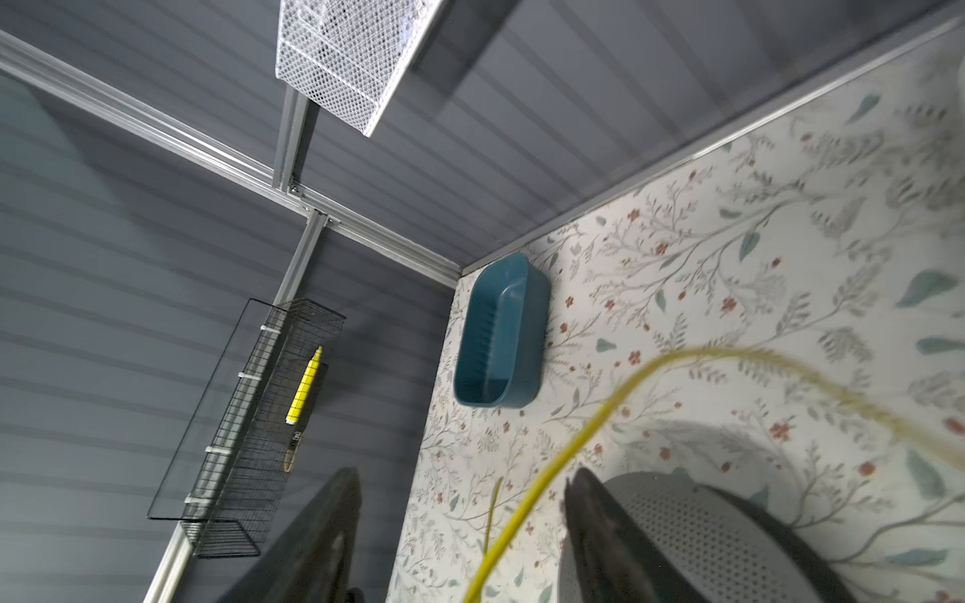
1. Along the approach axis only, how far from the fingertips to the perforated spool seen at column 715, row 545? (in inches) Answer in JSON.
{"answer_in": 2.8}
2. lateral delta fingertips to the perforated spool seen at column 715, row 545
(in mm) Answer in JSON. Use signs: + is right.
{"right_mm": 173}
